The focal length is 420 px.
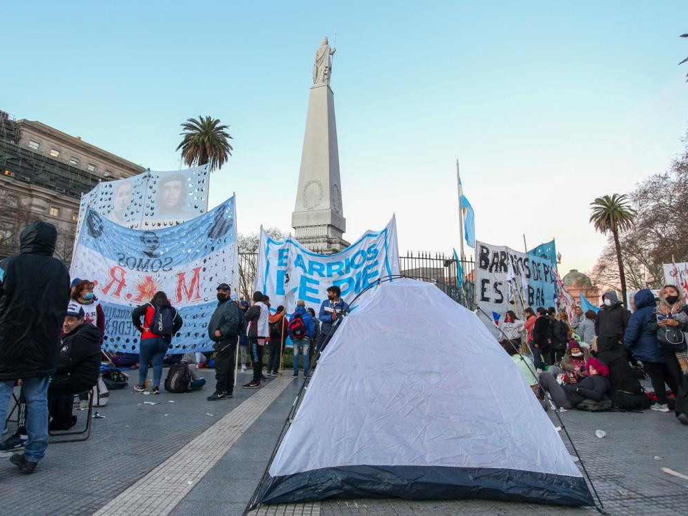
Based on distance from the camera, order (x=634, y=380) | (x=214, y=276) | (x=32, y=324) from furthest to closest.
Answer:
(x=214, y=276)
(x=634, y=380)
(x=32, y=324)

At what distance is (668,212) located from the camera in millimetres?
25061

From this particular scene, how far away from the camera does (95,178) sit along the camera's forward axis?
179ft

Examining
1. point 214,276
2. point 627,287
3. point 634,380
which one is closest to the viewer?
point 634,380

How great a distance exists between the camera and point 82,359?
4.46 meters

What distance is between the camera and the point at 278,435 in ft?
14.9

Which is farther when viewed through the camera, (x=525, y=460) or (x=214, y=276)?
(x=214, y=276)

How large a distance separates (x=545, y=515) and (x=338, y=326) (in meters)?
1.99

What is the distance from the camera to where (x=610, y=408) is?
6116 millimetres

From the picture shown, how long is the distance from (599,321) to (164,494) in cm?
682

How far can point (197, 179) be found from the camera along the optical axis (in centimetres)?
995

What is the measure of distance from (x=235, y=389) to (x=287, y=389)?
0.99 meters

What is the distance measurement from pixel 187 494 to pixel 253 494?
49 cm

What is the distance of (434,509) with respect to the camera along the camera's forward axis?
2770 millimetres

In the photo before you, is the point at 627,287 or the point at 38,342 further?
the point at 627,287

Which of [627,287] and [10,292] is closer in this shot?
[10,292]

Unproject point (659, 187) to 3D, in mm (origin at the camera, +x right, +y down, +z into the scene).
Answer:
(20241, -4492, 26070)

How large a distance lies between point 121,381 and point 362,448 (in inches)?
255

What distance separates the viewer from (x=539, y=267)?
14665 millimetres

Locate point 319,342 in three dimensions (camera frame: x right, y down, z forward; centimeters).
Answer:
(-49, 167, 819)

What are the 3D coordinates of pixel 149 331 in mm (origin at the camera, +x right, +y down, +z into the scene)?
(-3187, 1208, 6899)

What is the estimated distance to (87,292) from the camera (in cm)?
593

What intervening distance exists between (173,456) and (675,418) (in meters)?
6.41
